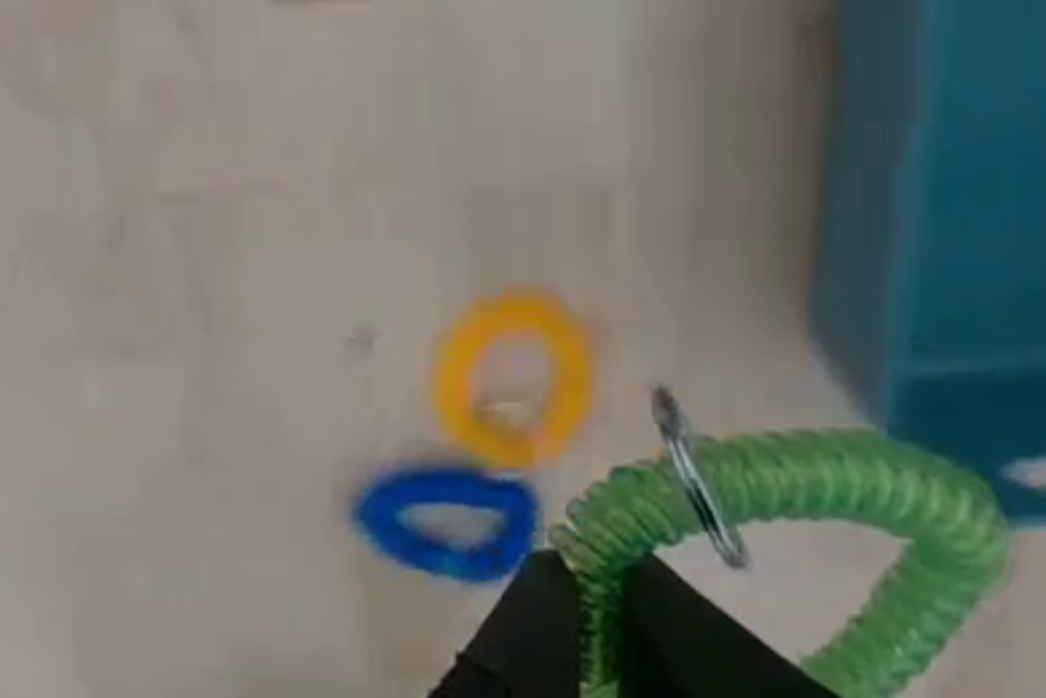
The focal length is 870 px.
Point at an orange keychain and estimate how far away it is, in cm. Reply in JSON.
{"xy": [510, 315], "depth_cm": 25.6}
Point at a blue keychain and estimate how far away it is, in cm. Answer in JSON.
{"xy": [422, 487], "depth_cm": 26.7}
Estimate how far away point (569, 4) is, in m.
0.23
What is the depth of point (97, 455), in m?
0.26
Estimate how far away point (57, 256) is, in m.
0.24
